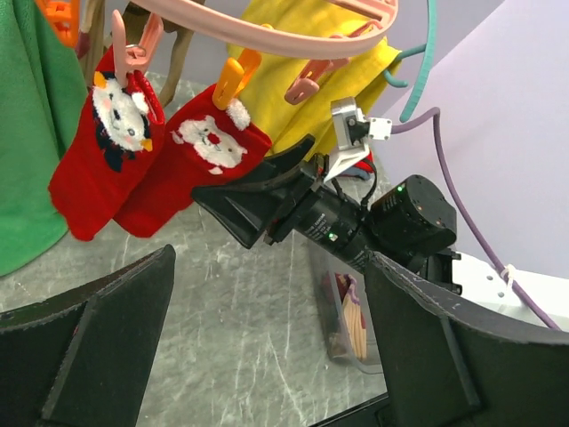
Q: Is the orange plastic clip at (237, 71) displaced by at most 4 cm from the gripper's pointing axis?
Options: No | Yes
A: Yes
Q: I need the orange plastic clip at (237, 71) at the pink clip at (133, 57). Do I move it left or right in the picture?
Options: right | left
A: left
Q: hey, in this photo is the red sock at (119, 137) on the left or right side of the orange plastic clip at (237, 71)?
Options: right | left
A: left
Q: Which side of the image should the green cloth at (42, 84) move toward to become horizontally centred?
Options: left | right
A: right
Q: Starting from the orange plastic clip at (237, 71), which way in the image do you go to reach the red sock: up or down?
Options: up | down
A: down
